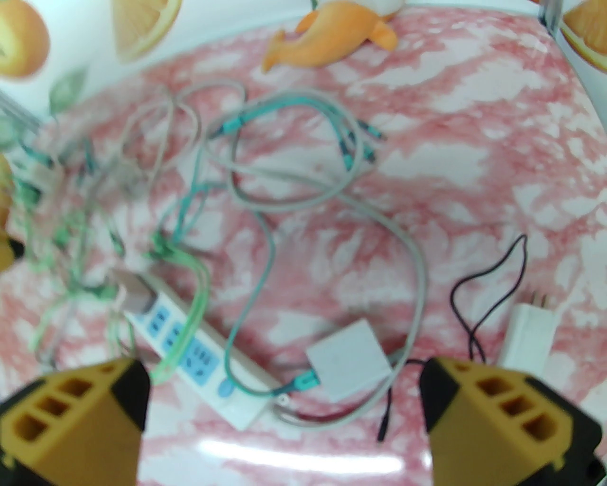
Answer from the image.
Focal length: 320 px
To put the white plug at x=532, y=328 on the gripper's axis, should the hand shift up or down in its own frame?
down
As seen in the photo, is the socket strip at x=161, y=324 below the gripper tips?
no
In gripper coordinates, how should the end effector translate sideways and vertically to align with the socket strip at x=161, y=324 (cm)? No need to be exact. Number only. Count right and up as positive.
-12, -12
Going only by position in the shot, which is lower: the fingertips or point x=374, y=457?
point x=374, y=457
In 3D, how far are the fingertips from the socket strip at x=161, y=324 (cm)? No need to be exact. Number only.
22
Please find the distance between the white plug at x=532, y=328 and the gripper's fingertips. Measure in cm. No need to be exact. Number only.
21
